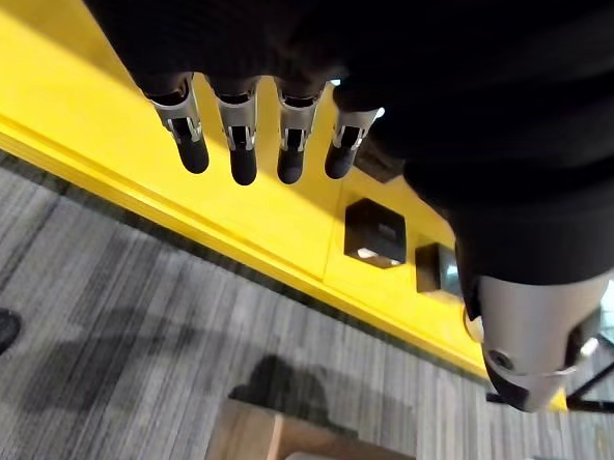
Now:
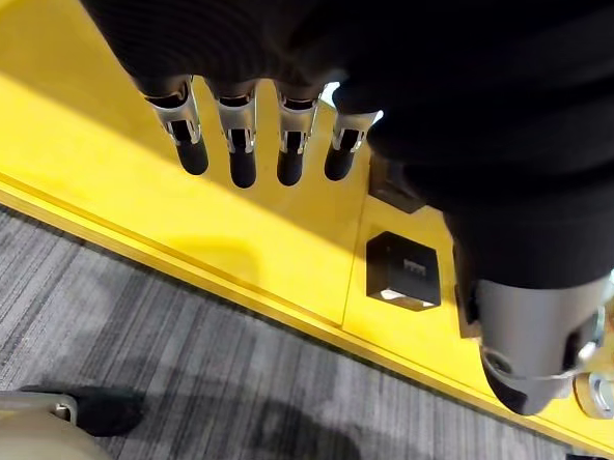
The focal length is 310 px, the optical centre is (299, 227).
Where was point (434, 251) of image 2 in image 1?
[403, 217]
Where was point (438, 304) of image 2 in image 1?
[403, 262]
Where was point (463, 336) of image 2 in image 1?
[419, 290]
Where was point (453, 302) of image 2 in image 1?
[414, 260]
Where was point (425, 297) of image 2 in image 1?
[394, 256]
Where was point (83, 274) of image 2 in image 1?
[66, 223]
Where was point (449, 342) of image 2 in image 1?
[409, 296]
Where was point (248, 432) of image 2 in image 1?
[230, 373]
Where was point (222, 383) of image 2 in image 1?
[206, 332]
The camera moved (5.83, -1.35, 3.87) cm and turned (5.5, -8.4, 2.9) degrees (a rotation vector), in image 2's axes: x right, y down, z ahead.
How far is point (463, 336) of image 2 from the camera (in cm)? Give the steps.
Same point in image 1: (419, 290)
Lens distortion: small
Without the rotation = (419, 290) rotated by (-5.5, 8.4, -2.9) degrees = (483, 320)
Disparity in x = 483 - 463 = 20 px
Pixels from centre = 483 - 299 = 184 px
Depth = (focal length × move right - pixels from centre × move ahead) / disparity = (310 × 5.83 - 184 × 3.87) / 20 = (1807.3 - 712.08) / 20 = 1095.22 / 20 = 54.8 cm
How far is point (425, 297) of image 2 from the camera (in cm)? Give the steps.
Same point in image 1: (394, 256)
Lens distortion: small
Without the rotation = (394, 256) rotated by (-5.5, 8.4, -2.9) degrees = (450, 283)
Disparity in x = 450 - 425 = 25 px
Pixels from centre = 450 - 299 = 151 px
Depth = (focal length × move right - pixels from centre × move ahead) / disparity = (310 × 5.83 - 151 × 3.87) / 25 = (1807.3 - 584.37) / 25 = 1222.93 / 25 = 48.9 cm
